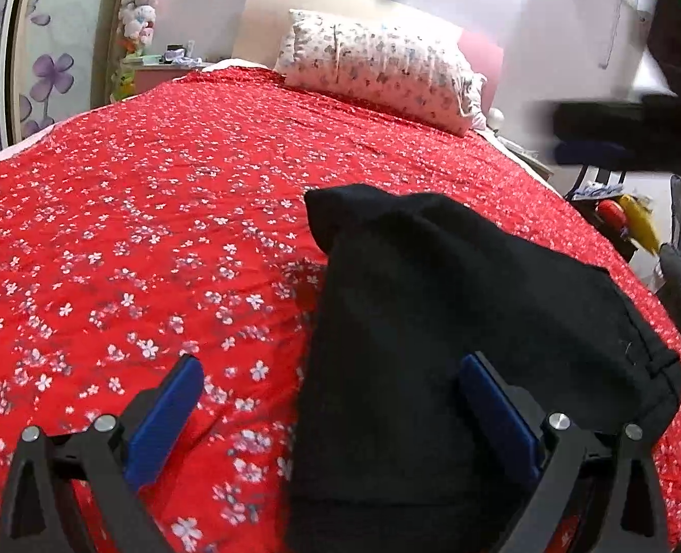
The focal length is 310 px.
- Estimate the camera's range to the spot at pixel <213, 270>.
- 20.4 centimeters.
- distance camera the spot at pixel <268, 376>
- 14.8 centimeters.
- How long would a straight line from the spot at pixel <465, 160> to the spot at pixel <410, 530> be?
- 82.9 centimeters.
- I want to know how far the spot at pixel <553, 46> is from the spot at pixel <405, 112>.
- 156.1 centimeters.
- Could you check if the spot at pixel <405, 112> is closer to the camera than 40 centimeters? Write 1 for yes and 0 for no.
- 0
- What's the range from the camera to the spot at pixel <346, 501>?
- 8.4 centimeters.
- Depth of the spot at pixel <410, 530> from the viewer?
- 7.6 centimeters.
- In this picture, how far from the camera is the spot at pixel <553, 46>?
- 126.7 centimeters.
